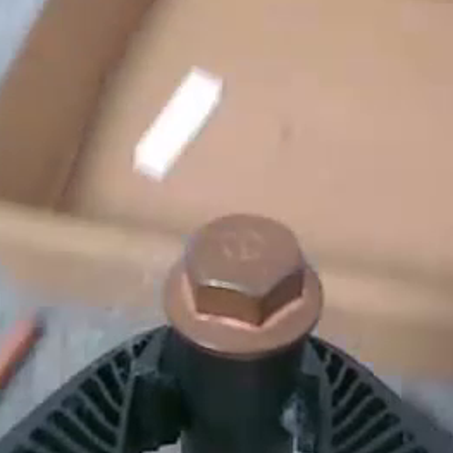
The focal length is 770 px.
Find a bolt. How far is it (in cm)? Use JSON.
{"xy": [242, 262], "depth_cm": 10.6}
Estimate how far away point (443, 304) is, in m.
0.231
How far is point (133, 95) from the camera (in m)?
0.365
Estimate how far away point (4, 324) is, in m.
0.320
